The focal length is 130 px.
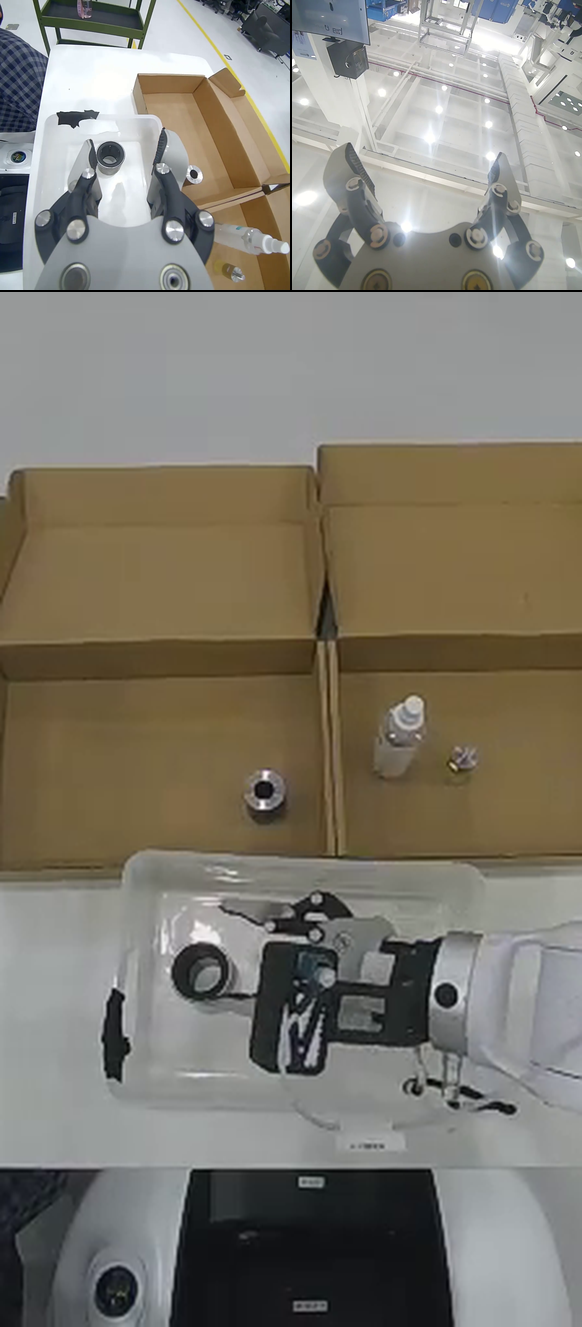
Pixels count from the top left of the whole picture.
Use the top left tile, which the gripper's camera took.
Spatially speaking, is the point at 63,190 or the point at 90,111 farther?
the point at 63,190

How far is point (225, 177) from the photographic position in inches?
13.60

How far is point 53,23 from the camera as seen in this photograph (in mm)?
629

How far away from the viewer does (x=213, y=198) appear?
280 mm

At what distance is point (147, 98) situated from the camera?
0.38m

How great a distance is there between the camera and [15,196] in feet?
1.49

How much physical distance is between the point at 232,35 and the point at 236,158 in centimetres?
319.7

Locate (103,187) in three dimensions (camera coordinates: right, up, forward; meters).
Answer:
(-0.088, -0.086, 0.267)

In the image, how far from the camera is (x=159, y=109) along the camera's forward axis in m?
0.37

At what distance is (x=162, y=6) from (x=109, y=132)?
302.9 centimetres

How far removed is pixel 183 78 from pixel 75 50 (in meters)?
0.36

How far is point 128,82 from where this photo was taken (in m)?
0.39

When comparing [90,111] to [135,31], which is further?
[135,31]

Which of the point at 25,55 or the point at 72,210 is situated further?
the point at 25,55

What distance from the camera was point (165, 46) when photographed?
155.0cm

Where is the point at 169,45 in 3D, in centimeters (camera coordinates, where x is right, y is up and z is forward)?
(31.4, 125.6, 158.6)

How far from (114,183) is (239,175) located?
0.966 ft
